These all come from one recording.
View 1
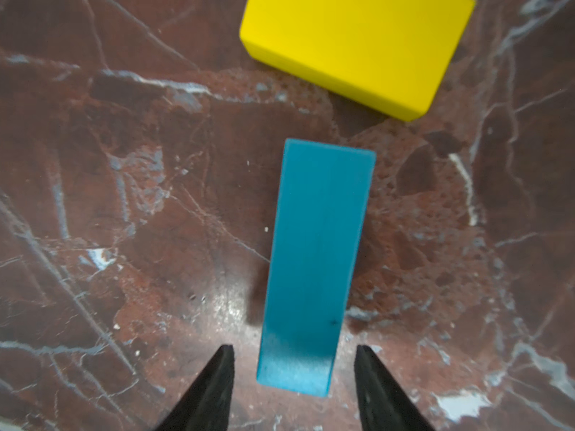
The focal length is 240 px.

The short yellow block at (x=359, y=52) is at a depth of 6.9 cm.
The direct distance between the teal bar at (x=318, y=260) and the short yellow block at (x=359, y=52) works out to 6.0 cm.
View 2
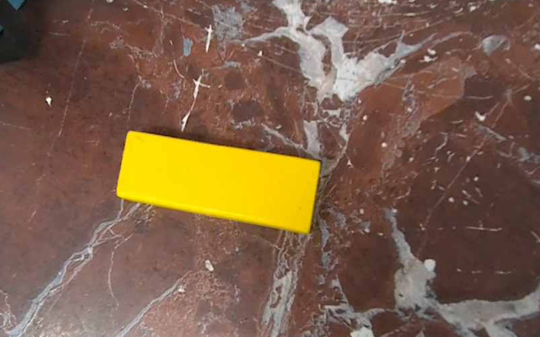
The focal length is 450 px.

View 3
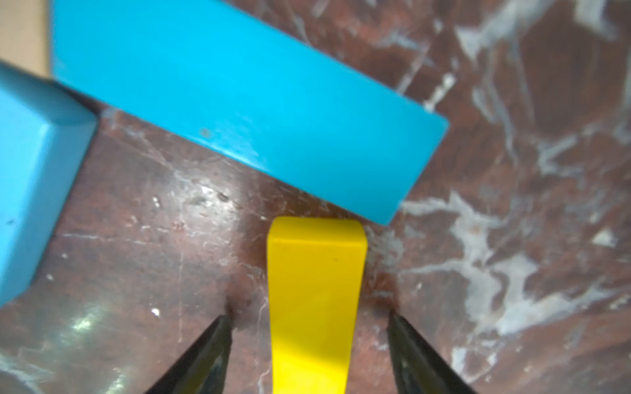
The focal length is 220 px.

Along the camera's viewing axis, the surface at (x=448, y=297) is 8.9 cm out.
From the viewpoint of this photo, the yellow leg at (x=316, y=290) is 7.1 cm away.
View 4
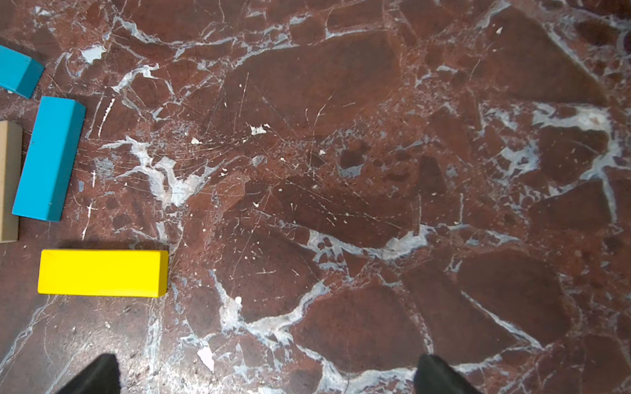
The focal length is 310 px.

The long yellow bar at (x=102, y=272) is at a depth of 19.8 cm.
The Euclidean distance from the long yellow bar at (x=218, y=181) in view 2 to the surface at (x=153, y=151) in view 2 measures 3.4 cm.
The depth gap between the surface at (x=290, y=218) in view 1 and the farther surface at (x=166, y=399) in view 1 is 4.5 cm.
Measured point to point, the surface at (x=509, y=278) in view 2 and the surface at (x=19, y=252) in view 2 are 23.4 cm apart.
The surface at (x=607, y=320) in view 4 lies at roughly 23.5 cm from the camera.
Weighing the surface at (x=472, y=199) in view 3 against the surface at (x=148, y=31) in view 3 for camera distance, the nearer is the surface at (x=148, y=31) in view 3.
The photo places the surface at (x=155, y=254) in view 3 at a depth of 8.7 cm.
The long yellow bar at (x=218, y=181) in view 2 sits 20.3 cm from the camera.
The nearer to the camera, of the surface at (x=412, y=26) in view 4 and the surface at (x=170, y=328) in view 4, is the surface at (x=170, y=328) in view 4.
